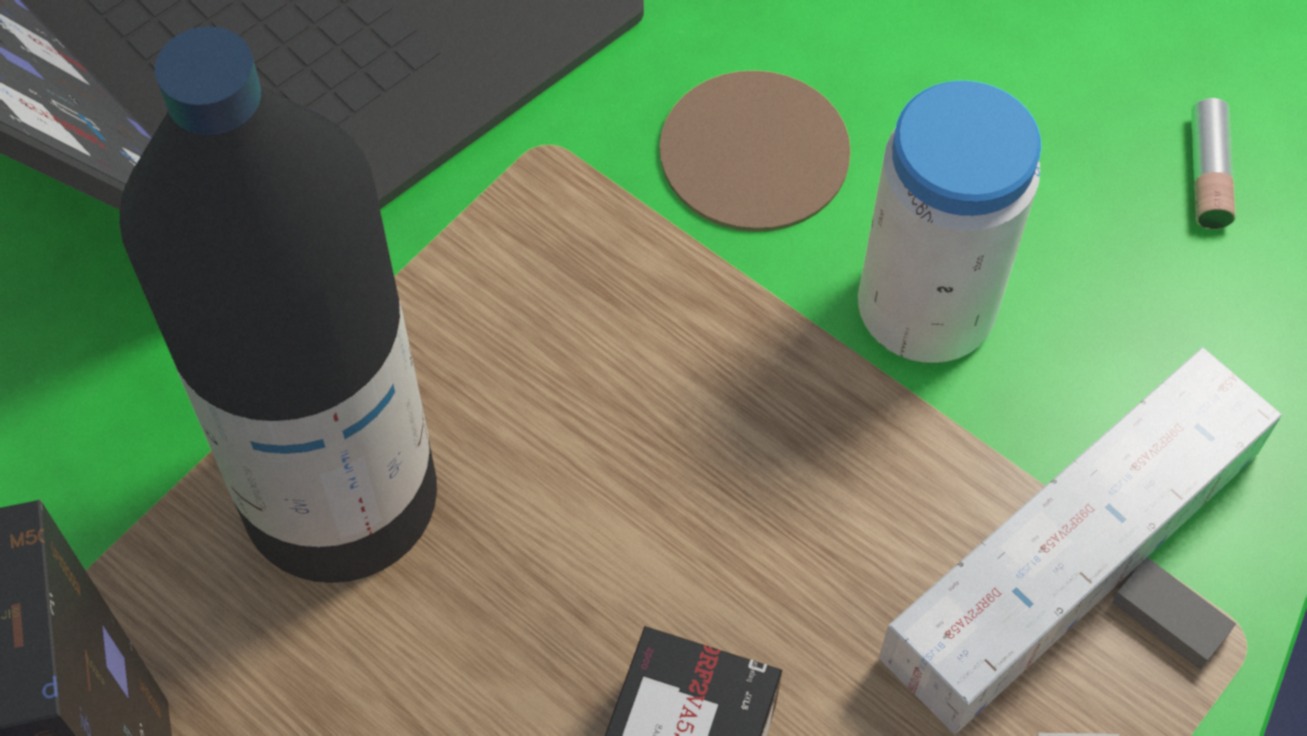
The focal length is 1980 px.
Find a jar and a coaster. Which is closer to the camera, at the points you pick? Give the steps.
Jar: pixel (948, 219), depth ~ 81.5 cm
Coaster: pixel (754, 150), depth ~ 97.3 cm
Compare the depths: 81.5 < 97.3
Closer to the camera: jar
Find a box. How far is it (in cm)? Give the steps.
Position in the image: (1076, 539)
Opposite edges: (911, 690), (1243, 382)
Apparent span = sqrt((1243 - 911)**2 + (690 - 382)**2) = 453 px
Actual span ~ 20.1 cm
Depth = focal length * actual span / apparent span = 1980 * 20.1 / 453 = 87.9 cm
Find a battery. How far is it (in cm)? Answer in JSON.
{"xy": [1213, 163], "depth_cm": 95.3}
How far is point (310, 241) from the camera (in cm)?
65.8
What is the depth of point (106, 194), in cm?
80.0
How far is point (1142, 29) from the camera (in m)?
1.015
